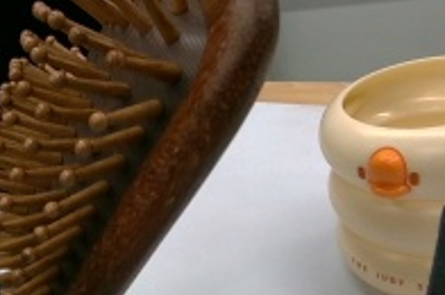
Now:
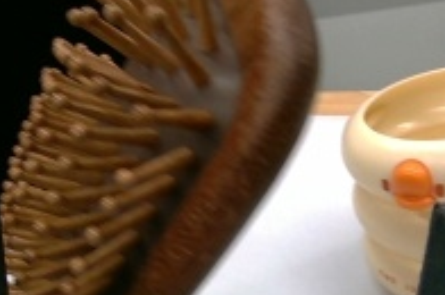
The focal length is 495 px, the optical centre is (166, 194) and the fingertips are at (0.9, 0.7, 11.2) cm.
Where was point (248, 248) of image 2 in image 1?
[222, 233]
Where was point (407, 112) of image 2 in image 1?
[385, 101]
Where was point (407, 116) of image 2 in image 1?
[385, 106]
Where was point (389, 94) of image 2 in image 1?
[368, 82]
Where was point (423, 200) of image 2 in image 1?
[397, 189]
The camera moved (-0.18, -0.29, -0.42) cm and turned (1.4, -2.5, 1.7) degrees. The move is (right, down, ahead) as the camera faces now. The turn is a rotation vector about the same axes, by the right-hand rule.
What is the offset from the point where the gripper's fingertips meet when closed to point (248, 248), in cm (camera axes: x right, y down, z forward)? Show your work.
Same point in image 1: (222, 233)
Lens distortion: small
Without the rotation = (222, 233) rotated by (-1.4, 2.5, -1.7) degrees = (245, 243)
Shift in y = 243 - 248 = -5 px, too small to triangulate
Depth ≈ 35.6 cm
Right of the camera = (x - centre x) * depth / focal length = (248 - 166) * 35.6 / 495 = 5.9 cm
Down from the camera = (y - centre y) * depth / focal length = (248 - 194) * 35.6 / 495 = 3.9 cm
Offset = (right, down, depth) - fingertips = (5.9, 3.9, 35.6) - (0.9, 0.7, 11.2) = (5.0, 3.2, 24.4) cm
Between the fingers? no
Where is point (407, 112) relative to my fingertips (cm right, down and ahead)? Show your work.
Same point in image 1: (385, 101)
Lens distortion: small
Without the rotation = (385, 101) rotated by (-1.4, 2.5, -1.7) degrees = (408, 105)
Shift in y = 105 - 112 = -7 px, too small to triangulate
Depth ≈ 26.2 cm
Right of the camera = (x - centre x) * depth / focal length = (407 - 166) * 26.2 / 495 = 12.8 cm
Down from the camera = (y - centre y) * depth / focal length = (112 - 194) * 26.2 / 495 = -4.3 cm
Offset = (right, down, depth) - fingertips = (12.8, -4.3, 26.2) - (0.9, 0.7, 11.2) = (11.9, -5.0, 15.0) cm
Between the fingers? no
